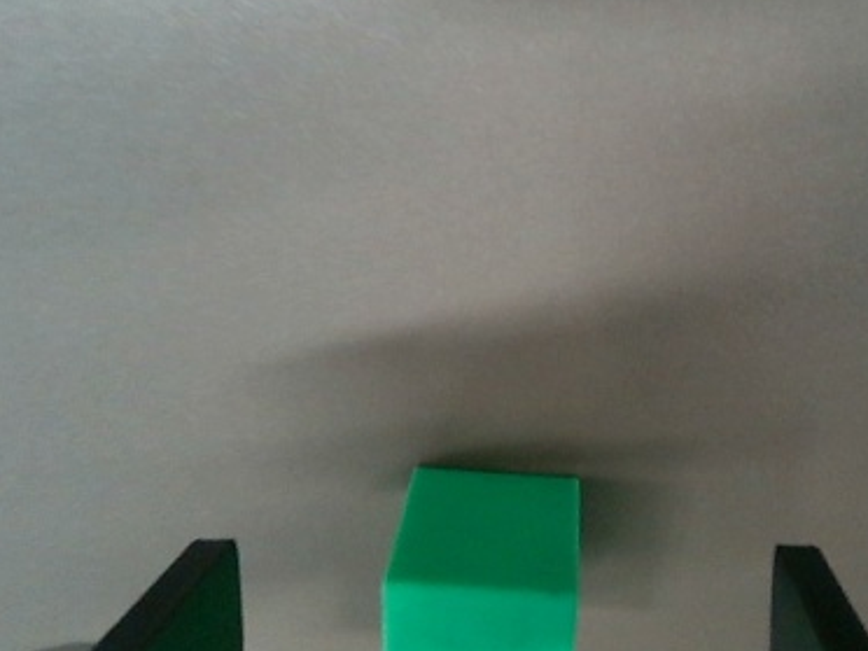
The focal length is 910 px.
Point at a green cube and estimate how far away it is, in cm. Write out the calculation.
Position in the image: (481, 575)
Edges: (383, 595), (576, 608)
Apparent size = sqrt((576 - 383)^2 + (608 - 595)^2) = 193 px
True size: about 3.2 cm
Depth = focal length * true size / apparent size = 910 * 3.2 / 193 = 15.1 cm
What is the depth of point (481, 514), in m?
0.168
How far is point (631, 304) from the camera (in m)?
0.172
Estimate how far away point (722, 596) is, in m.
0.194
